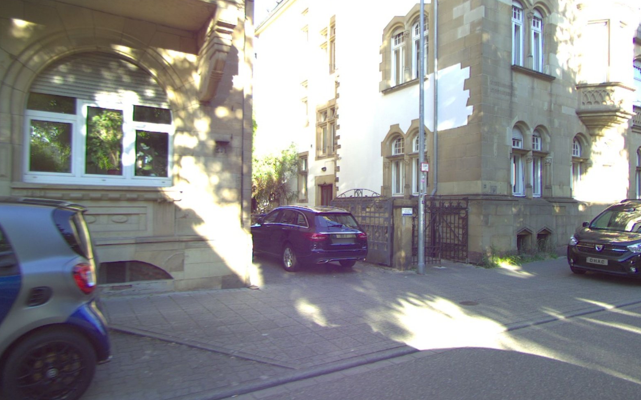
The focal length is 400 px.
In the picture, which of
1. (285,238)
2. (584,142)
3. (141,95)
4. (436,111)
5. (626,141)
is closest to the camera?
(141,95)

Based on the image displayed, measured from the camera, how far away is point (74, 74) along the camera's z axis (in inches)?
239

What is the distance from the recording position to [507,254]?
1127 cm

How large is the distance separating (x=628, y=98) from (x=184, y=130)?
17.4 m

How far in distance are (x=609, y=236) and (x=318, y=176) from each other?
11.9 meters

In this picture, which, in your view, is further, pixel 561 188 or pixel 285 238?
pixel 561 188

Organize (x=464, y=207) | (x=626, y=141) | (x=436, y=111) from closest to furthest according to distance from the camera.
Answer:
(x=464, y=207)
(x=436, y=111)
(x=626, y=141)

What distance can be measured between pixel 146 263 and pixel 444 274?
19.9ft

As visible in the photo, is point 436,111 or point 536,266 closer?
point 536,266

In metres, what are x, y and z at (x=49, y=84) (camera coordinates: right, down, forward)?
(-4.03, -1.65, 5.89)

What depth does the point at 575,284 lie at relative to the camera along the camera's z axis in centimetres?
839

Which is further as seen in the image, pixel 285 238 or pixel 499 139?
pixel 499 139

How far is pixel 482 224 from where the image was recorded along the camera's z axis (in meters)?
10.9

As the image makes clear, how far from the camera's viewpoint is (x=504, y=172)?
11555 millimetres

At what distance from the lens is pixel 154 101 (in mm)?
6652

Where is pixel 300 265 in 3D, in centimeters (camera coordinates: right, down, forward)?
(-48, 149, 963)

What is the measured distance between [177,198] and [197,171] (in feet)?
1.87

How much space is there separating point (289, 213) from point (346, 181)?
6.23 meters

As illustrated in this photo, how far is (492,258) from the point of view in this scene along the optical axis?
11.0m

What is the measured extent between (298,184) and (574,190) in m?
11.8

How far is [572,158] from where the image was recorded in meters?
14.1

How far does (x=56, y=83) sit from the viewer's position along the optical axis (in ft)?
19.4

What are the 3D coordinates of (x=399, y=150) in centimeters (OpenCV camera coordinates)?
(269, -162, 1394)
